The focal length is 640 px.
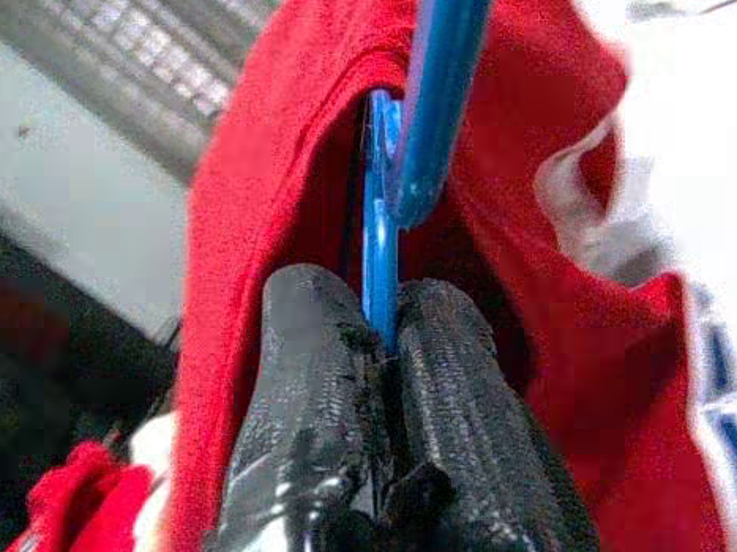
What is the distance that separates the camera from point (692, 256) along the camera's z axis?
31.9 centimetres

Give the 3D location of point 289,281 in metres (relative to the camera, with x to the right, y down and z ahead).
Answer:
(-0.011, 0.001, 0.087)

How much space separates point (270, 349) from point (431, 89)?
0.114 ft

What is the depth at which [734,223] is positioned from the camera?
0.312 m

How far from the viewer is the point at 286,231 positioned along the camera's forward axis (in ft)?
0.361

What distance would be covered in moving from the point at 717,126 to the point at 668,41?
0.157m

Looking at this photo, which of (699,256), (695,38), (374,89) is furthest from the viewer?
(695,38)

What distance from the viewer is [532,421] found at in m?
0.069

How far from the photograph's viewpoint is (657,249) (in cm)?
34.5

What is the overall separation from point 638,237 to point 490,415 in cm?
33.1

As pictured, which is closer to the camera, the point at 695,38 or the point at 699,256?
the point at 699,256

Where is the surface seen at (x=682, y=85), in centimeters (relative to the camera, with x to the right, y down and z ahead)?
(20.9, -12.7, 43.4)

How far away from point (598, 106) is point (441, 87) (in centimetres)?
16.1

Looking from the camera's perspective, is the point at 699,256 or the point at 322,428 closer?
the point at 322,428

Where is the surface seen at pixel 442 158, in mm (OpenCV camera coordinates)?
(8, -12, 66)

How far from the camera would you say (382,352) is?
0.253 feet

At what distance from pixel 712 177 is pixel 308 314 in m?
0.335

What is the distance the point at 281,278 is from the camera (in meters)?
0.089

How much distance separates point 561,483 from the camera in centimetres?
6.3

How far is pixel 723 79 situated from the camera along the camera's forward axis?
1.312 feet

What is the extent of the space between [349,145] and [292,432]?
0.061m

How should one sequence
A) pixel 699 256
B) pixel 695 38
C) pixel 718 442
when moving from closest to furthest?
pixel 718 442, pixel 699 256, pixel 695 38
